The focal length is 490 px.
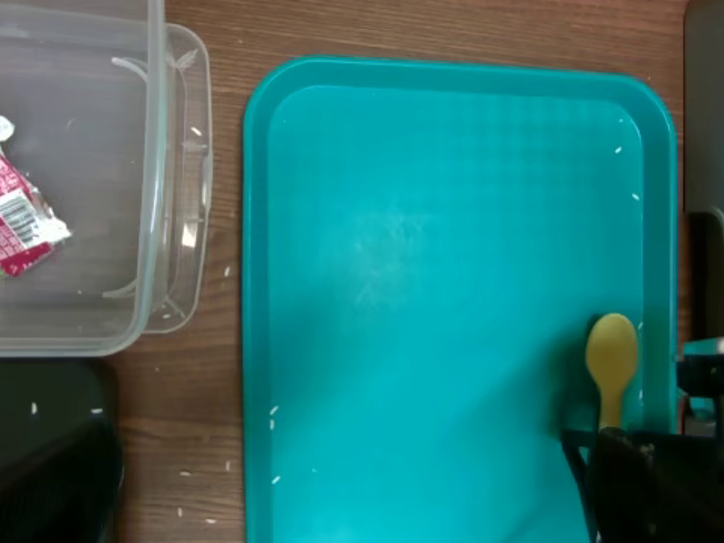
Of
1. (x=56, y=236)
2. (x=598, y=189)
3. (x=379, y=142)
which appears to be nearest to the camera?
(x=56, y=236)

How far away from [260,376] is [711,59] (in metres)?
0.391

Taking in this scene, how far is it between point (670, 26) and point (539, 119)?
13.7 centimetres

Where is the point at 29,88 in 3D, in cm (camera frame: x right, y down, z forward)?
(-20.1, -11.1, 29.0)

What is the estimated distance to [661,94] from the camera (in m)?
0.372

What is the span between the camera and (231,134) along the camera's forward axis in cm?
31.3

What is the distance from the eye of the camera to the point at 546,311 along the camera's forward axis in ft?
1.148

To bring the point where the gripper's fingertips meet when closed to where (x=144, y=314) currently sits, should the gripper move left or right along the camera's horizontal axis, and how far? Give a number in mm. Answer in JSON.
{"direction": "left", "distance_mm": 91}

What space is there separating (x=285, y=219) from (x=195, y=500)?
189 millimetres

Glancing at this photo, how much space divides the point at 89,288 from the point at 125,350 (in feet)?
0.144

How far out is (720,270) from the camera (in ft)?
1.152

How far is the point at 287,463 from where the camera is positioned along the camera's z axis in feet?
1.040

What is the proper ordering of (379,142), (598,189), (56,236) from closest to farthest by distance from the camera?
(56,236)
(379,142)
(598,189)

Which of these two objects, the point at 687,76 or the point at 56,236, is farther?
the point at 687,76

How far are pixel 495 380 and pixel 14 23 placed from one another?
0.380 m

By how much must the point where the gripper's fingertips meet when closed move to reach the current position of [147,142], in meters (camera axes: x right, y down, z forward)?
(-0.090, -0.090, 0.114)

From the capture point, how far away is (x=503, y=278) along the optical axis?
13.54 inches

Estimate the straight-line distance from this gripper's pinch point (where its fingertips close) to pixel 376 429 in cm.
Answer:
24.4

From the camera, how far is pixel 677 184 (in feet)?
1.220

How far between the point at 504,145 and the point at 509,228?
5.8 cm

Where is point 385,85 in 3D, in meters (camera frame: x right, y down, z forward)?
(0.015, -0.124, 0.327)

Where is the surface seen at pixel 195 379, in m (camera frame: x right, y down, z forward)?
(-0.106, 0.069, 0.309)

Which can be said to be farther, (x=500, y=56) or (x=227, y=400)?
(x=500, y=56)

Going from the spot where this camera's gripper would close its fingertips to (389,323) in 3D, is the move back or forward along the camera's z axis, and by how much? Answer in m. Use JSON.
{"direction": "forward", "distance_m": 0.234}

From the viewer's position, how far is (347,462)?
32.4 cm

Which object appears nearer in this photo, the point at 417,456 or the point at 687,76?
the point at 417,456

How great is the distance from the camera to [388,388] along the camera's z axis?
32.9 centimetres
